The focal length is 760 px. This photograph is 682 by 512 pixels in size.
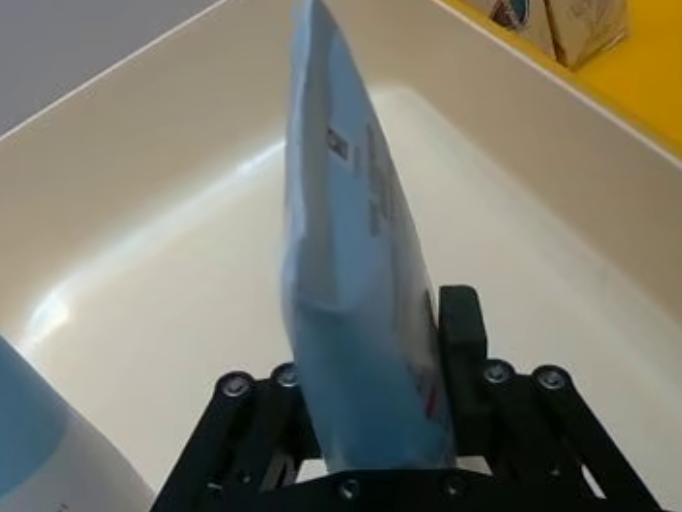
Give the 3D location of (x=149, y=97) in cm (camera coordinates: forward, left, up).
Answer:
(34.4, 8.7, 7.3)

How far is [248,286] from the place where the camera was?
33.3 centimetres

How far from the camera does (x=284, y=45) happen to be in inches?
13.86

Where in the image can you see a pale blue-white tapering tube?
[350,213]

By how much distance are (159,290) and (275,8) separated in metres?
0.14

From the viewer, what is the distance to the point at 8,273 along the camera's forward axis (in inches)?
14.01

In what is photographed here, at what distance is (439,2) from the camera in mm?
275

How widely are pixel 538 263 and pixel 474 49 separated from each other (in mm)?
83

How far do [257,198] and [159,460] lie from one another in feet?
0.42

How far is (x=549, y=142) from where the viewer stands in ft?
0.83

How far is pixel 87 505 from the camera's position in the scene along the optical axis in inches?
7.09

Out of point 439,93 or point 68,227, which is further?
point 68,227

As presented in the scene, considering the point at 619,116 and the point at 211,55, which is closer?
the point at 619,116

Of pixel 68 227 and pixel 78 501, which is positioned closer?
pixel 78 501

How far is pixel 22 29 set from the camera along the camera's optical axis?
308mm

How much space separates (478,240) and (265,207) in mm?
108

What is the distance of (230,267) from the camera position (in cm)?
34.4

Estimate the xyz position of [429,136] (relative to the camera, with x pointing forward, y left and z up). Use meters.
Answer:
(0.343, -0.041, 0.055)
